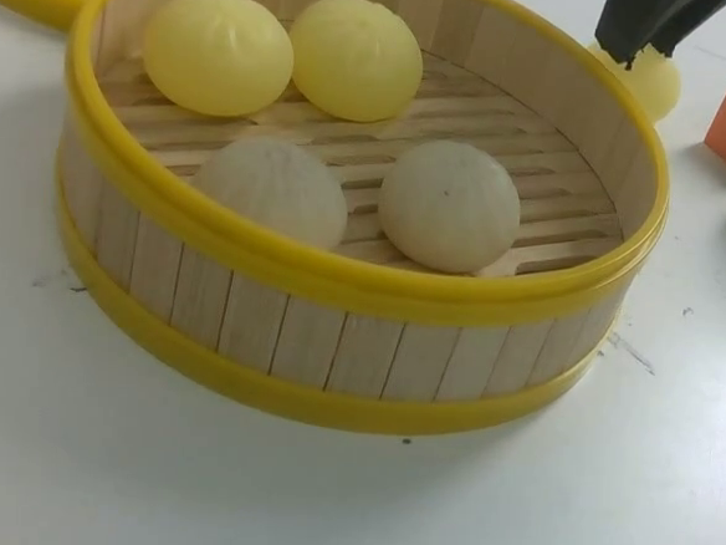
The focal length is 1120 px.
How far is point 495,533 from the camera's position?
1.184 feet

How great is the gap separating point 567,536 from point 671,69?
283 mm

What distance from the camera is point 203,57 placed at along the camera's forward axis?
42.2 cm

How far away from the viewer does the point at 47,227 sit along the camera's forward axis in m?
0.415

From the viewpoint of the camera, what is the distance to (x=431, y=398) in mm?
374

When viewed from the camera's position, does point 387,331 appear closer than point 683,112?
Yes

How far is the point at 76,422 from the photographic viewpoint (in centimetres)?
35.4

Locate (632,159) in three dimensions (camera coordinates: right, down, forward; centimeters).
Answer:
(11.0, -4.6, 45.6)

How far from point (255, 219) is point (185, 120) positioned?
0.091 m

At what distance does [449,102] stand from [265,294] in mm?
185

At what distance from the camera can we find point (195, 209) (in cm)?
34.3

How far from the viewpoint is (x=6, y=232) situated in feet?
1.339

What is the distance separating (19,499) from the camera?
0.329 metres

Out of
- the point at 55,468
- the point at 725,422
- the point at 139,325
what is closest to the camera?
the point at 55,468

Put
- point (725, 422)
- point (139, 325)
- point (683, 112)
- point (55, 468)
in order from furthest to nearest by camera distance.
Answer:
point (683, 112), point (725, 422), point (139, 325), point (55, 468)

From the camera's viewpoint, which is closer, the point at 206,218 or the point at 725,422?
the point at 206,218

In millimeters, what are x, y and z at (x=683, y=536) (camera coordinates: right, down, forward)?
(112, 92, 379)

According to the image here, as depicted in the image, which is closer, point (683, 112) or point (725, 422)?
point (725, 422)

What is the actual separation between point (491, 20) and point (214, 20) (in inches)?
5.15

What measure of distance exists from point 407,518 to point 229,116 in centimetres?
17.2

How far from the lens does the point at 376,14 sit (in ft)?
1.511

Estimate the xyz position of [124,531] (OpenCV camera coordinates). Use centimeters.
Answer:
(-6.8, 7.5, 32.8)

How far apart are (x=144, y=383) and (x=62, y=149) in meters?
0.089
